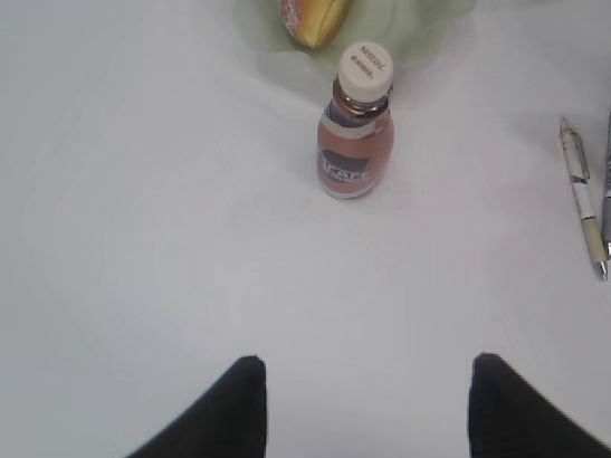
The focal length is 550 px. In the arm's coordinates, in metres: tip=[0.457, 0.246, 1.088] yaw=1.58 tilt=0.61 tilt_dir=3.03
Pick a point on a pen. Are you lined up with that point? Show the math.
Pen: pixel (572, 142)
Where the gripper would land if lowered straight down: (326, 386)
Offset right in the picture ≈ 0.216 m
Offset up in the picture ≈ 0.215 m
Picture right, in the arm's axes = (cos(yaw), sin(yaw)) = (cos(1.58), sin(1.58)) = (-0.009, 1.000)
Picture up, in the arm's axes = (-sin(yaw), cos(yaw)) = (-1.000, -0.009)
Move = offset right × picture right + offset up × picture up = 0.216 × (-0.009, 1.000) + 0.215 × (-1.000, -0.009) = (-0.217, 0.214) m
Target = tip + move = (0.457, 0.246) + (-0.217, 0.214) = (0.240, 0.460) m
Distance to move = √((-0.217)² + 0.214²) = 0.305 m
Lined up (within 0.02 m)? 0.305 ≥ 0.02, so no
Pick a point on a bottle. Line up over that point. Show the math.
Bottle: pixel (355, 131)
Where the gripper would land if lowered straight down: (326, 386)
Offset right in the picture ≈ 0.013 m
Offset up in the picture ≈ 0.164 m
Picture right, in the arm's axes = (cos(yaw), sin(yaw)) = (cos(1.58), sin(1.58)) = (-0.009, 1.000)
Picture up, in the arm's axes = (-sin(yaw), cos(yaw)) = (-1.000, -0.009)
Move = offset right × picture right + offset up × picture up = 0.013 × (-0.009, 1.000) + 0.164 × (-1.000, -0.009) = (-0.164, 0.012) m
Target = tip + move = (0.457, 0.246) + (-0.164, 0.012) = (0.293, 0.258) m
Distance to move = √((-0.164)² + 0.012²) = 0.164 m
Lined up before moving (within 0.02 m)? 0.164 ≥ 0.02, so no
